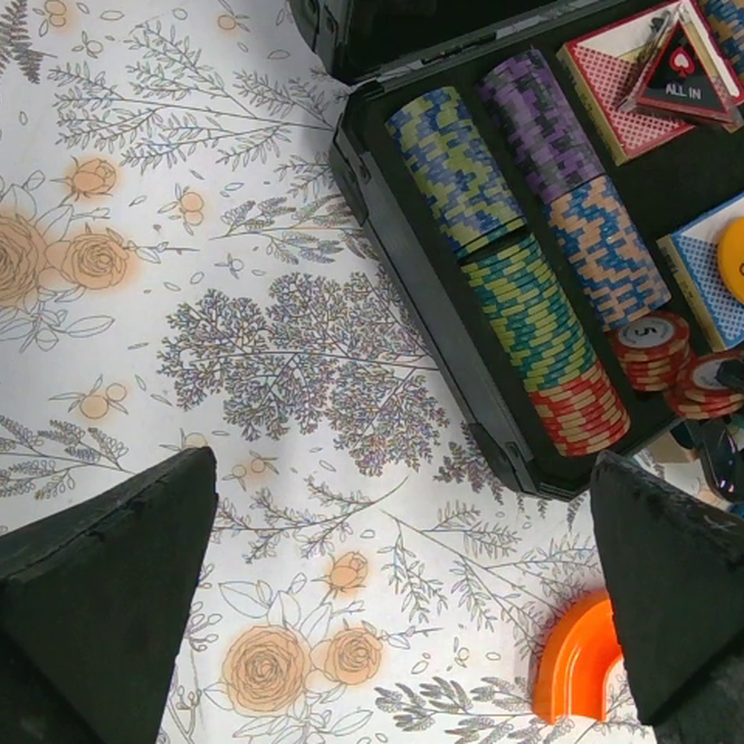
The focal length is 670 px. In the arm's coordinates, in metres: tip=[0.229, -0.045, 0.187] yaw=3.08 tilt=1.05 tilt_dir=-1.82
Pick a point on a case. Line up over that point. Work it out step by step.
Case: at (369, 37)
Spot straight below the gripper: (287, 469)
Gap right in the image ≈ 0.017 m
Gap up in the image ≈ 0.174 m
Image right, in the arm's axes = (cos(yaw), sin(yaw)) = (cos(3.08), sin(3.08)) = (-0.998, 0.062)
Image up, in the arm's axes = (-sin(yaw), cos(yaw)) = (-0.062, -0.998)
Move = gap right * image right + gap up * image up = 0.017 * (-0.998, 0.062) + 0.174 * (-0.062, -0.998) = (-0.028, -0.173) m
Goal = tip + move = (0.229, -0.045) + (-0.028, -0.173) = (0.201, -0.218) m
Distance to move = sqrt((-0.028)^2 + (-0.173)^2) = 0.175 m
Lined up already (within 0.02 m)? 0.175 >= 0.02, so no
